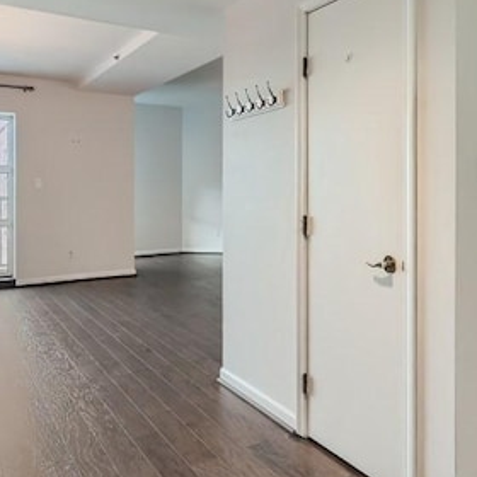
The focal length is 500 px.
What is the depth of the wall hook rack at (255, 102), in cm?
293.4
